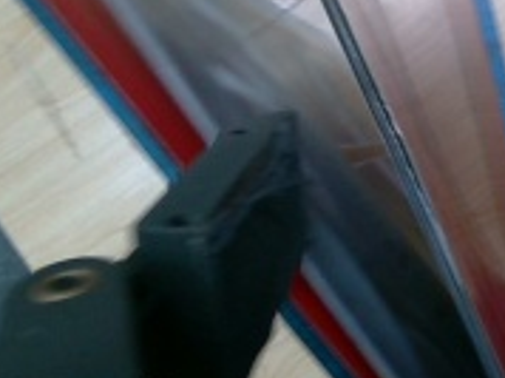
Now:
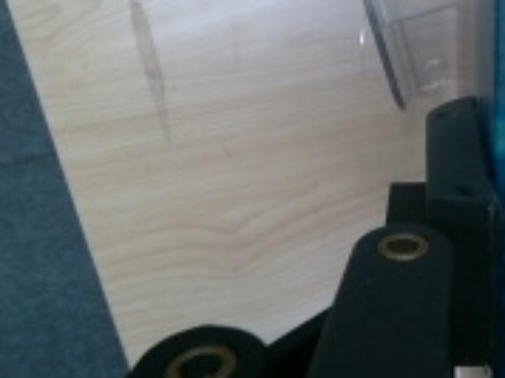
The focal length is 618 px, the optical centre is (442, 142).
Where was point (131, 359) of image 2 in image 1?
out of view
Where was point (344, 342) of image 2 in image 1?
on the gripper
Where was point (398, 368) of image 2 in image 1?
on the gripper
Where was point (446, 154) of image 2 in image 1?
on the gripper
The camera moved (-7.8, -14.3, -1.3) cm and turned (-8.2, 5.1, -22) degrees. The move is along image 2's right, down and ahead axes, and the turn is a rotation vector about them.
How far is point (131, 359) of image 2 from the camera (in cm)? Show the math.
Match in image 1: out of view, so can't triangulate
Depth by eye: about 40.9 cm
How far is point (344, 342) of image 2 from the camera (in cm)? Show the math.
Match in image 1: it moves with the camera, so can't triangulate
Depth by eye: about 6.0 cm
